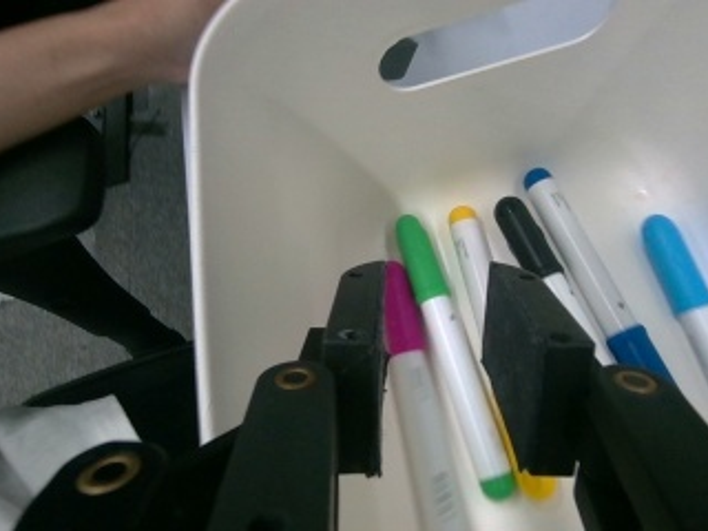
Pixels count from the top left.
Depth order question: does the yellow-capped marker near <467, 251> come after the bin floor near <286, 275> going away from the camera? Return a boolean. true
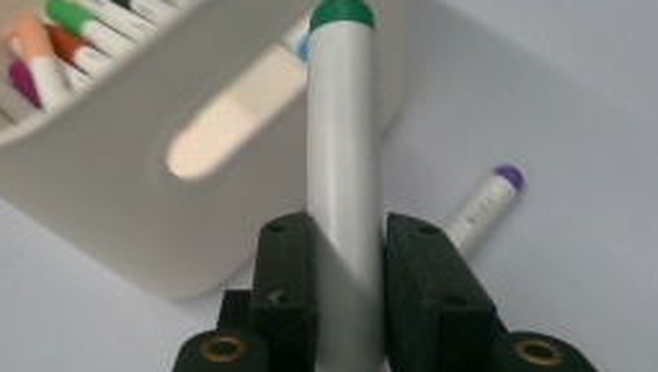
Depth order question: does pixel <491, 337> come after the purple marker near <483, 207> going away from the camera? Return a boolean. false
